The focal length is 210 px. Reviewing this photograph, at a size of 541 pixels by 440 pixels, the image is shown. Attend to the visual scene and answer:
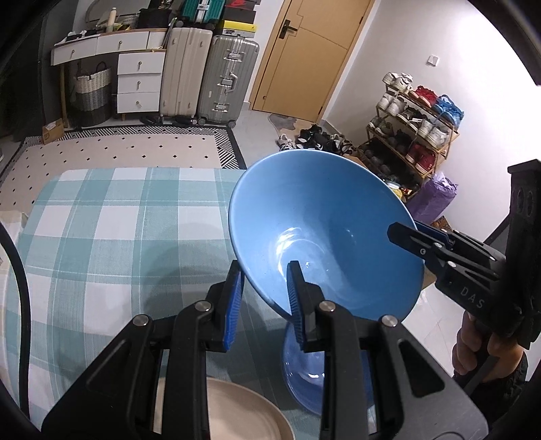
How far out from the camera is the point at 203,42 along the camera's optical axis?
1.051 m

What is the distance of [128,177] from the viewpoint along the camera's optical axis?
374 mm

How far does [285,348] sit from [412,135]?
177.4cm

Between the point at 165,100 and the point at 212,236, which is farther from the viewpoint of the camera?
the point at 165,100

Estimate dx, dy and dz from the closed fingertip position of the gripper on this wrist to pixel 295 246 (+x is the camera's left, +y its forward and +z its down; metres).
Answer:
(-0.029, 0.060, -0.002)

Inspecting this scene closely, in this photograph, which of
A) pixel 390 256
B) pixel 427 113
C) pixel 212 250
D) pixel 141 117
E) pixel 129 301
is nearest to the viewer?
pixel 390 256

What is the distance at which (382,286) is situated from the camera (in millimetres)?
158

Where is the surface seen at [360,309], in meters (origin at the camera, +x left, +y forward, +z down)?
(-0.080, 0.147, 0.082)

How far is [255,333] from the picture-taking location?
257 mm

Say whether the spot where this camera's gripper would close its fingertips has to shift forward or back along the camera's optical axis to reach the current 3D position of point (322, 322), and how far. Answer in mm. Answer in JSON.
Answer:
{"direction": "back", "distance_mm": 63}

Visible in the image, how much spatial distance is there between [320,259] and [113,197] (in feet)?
1.263

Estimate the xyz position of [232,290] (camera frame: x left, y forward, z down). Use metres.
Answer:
(0.014, 0.086, 0.035)

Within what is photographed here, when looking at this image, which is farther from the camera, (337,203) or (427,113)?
(427,113)

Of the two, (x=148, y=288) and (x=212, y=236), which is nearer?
(x=148, y=288)

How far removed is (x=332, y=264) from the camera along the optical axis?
0.194 m

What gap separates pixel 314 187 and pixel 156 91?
1626mm

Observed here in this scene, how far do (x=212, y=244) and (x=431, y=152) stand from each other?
5.006ft

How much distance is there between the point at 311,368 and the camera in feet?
0.731

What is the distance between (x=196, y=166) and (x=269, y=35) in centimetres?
154.6

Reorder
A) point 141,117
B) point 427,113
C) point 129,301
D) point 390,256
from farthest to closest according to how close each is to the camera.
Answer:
point 141,117, point 427,113, point 129,301, point 390,256

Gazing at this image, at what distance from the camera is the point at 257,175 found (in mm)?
155

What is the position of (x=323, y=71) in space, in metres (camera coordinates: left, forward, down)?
(-0.683, 1.931, -1.612)

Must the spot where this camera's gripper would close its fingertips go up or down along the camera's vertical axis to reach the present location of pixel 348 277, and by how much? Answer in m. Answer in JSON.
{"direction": "down", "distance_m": 0.029}

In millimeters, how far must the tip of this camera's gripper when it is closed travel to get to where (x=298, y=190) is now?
81

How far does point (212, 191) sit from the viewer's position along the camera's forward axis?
42.4 cm

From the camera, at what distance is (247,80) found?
1.378 meters

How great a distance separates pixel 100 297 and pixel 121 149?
4.084 ft
